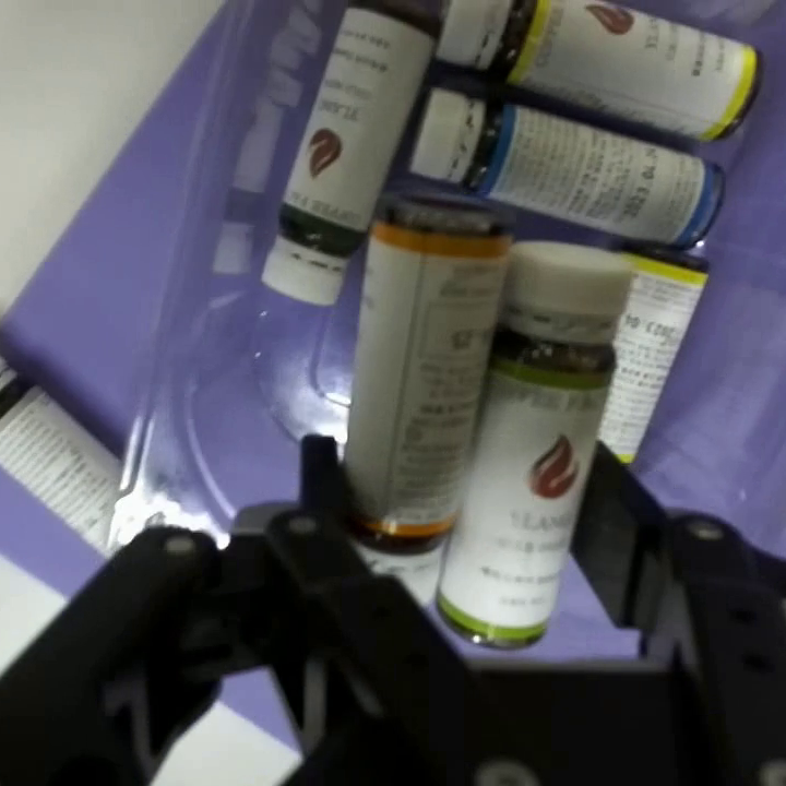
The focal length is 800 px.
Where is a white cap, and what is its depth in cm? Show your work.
Position in the image: (306, 273)
Opposite edges: (266, 262), (342, 285)
Span in pixels = √((342 - 266)² + (285 - 262)²) = 79 px
True span ≈ 2.1 cm
Distance = focal length · true span / span in pixels = 800 · 2.1 / 79 = 21.3 cm
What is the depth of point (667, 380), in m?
0.243
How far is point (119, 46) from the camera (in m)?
0.218
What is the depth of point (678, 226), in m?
0.206
